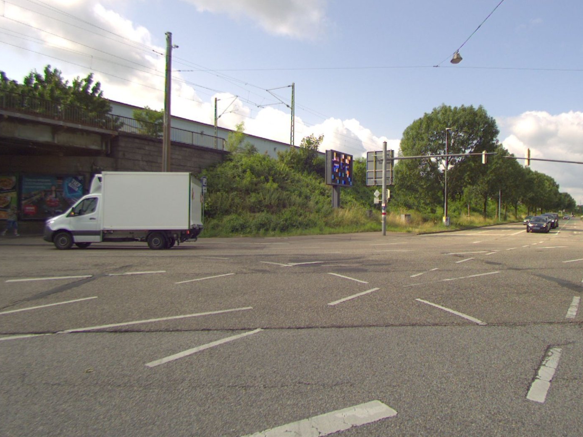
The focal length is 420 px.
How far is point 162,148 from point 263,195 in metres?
7.80

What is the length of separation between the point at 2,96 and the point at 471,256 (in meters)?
43.3

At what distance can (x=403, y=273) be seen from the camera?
28.9 ft

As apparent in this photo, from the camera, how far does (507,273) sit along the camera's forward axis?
8605 mm

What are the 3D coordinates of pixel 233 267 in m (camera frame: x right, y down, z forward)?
(-1.37, 1.14, 10.21)

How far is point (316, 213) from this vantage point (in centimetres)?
3119

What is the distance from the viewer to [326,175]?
112 ft

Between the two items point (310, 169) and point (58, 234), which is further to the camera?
point (310, 169)

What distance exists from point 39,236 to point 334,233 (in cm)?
1715

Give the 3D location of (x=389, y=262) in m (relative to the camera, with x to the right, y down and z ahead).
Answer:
(2.63, 1.12, 10.99)

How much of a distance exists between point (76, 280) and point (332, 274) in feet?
16.8

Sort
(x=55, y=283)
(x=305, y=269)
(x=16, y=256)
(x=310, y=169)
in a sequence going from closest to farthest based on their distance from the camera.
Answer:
(x=55, y=283), (x=305, y=269), (x=16, y=256), (x=310, y=169)

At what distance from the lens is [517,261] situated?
415 inches

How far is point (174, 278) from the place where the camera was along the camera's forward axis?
864 cm

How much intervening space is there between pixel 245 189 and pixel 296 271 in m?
21.4

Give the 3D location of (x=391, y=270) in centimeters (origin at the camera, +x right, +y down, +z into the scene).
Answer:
(227, 113, 936)

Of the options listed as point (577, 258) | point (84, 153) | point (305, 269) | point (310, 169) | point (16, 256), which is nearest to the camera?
point (305, 269)

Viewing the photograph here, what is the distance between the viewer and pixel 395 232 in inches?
1231

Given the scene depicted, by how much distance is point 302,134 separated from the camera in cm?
4287

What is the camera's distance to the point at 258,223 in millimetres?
27261

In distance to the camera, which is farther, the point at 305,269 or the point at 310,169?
the point at 310,169

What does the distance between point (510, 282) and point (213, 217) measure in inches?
864

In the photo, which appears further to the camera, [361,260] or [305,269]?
[361,260]
